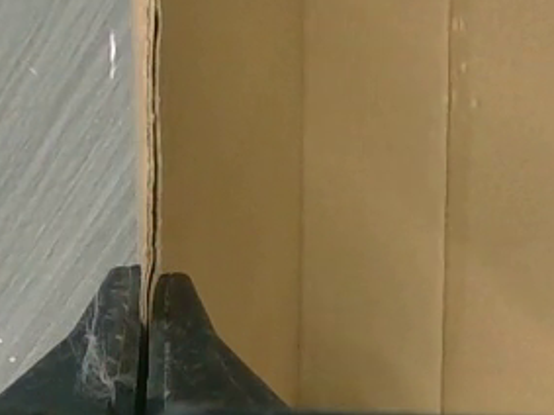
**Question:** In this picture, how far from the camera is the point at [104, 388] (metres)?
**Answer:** Close to 0.09m.

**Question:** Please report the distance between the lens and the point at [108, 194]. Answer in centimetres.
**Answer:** It's about 40cm away.

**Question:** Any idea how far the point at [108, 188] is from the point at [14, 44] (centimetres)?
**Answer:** approx 10cm

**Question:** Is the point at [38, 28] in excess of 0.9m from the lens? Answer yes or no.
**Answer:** No

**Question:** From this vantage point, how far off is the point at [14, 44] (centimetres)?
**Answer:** Depth: 42cm.

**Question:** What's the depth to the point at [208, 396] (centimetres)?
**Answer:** About 9cm.

